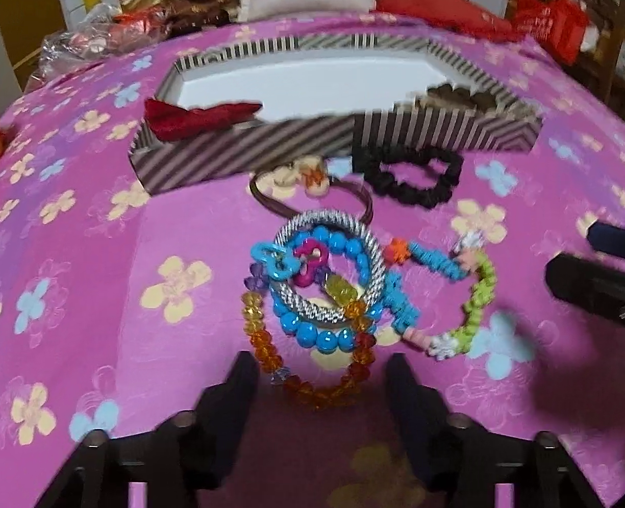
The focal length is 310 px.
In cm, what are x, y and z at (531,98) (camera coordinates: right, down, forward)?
(31.0, -23.5, 33.2)

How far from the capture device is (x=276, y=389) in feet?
0.398

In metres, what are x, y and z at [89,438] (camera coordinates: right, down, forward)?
(-0.065, 0.050, 0.061)

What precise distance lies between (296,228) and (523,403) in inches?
5.57

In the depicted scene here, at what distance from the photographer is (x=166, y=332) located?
0.452ft

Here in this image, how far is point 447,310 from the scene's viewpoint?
0.465 ft

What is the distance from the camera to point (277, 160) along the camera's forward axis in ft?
0.663

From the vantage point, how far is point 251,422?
0.113 metres

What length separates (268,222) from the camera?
178 millimetres

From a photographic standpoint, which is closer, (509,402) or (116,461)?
(116,461)

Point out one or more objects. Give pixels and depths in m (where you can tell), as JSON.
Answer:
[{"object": "silver ring", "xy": [365, 238]}, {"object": "green-and-blue flower bracelet", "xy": [477, 300]}, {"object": "flower charm", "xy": [313, 176], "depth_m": 0.192}, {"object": "orange bead bracelet", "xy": [304, 386]}, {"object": "black scrunchie", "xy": [408, 175], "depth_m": 0.203}]

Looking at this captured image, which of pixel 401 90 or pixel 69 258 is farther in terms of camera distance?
pixel 401 90

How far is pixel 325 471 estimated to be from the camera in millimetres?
100

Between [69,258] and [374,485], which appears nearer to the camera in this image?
[374,485]

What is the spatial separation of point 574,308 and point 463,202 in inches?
3.94

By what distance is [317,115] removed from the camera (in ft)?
0.590

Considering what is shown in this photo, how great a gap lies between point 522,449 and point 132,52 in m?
0.883

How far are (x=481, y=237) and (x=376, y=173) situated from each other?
0.249ft
